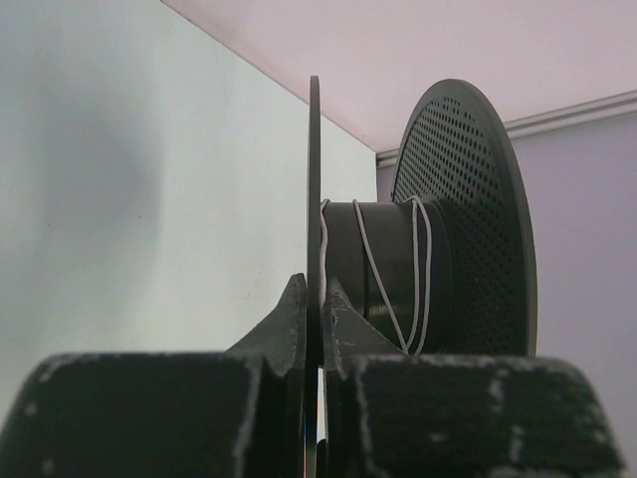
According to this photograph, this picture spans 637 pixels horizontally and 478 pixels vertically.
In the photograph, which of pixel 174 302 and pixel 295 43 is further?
pixel 295 43

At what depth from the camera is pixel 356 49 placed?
20.06 inches

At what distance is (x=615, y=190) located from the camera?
0.648 metres

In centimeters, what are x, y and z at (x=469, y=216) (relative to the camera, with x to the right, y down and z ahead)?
(6.7, -1.2, 17.6)

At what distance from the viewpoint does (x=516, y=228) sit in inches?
5.74

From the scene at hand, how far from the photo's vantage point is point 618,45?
519 millimetres

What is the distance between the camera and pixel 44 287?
0.292 meters

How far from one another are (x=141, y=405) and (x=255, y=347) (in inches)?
2.12

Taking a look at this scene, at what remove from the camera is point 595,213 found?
65.9 cm

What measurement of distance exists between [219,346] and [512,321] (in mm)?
348

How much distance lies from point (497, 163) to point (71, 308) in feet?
1.050

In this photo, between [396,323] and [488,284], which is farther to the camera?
[396,323]

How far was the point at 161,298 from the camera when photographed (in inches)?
14.73

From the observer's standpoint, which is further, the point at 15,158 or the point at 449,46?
the point at 449,46

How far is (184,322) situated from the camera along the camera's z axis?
393 millimetres

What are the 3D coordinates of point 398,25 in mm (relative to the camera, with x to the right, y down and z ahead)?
(93, -263, 468)

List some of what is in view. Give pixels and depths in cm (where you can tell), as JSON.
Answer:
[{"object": "perforated flange", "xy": [472, 219], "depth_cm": 17.4}, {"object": "thin white cable", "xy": [416, 269]}]

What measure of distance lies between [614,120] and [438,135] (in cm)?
64.5
